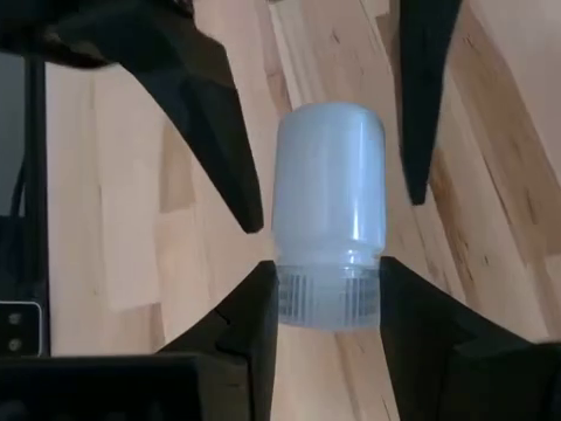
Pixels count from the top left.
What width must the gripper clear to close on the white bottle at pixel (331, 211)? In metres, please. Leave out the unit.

0.032

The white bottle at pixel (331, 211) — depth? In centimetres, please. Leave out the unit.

10.2

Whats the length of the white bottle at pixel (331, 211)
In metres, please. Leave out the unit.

0.064

